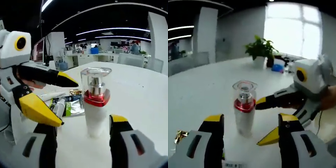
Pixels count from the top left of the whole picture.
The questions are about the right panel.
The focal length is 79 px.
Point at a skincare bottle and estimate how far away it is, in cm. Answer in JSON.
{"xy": [244, 110], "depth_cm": 14.1}
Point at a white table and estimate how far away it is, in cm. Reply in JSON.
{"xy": [189, 97], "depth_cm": 32.1}
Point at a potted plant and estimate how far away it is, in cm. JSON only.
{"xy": [259, 51], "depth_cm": 80.7}
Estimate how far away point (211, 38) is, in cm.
212.5
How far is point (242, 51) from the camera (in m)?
2.589
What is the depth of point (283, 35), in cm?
178.7
